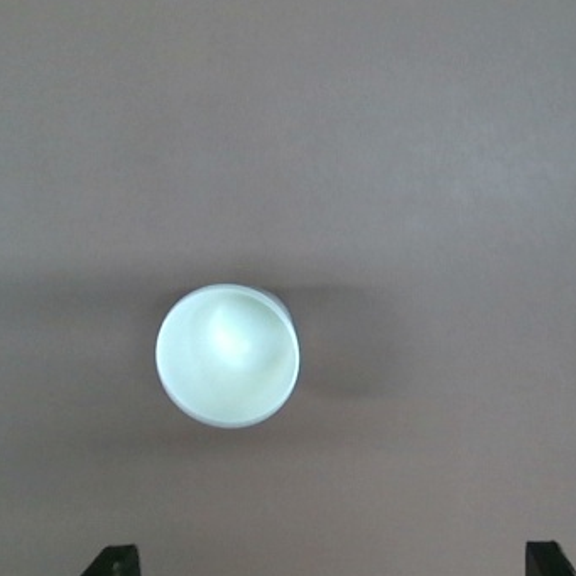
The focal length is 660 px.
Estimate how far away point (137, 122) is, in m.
0.408
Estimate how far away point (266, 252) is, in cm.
42.2
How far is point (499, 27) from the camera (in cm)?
40.6
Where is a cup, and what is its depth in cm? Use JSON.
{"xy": [228, 353], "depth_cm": 38.0}
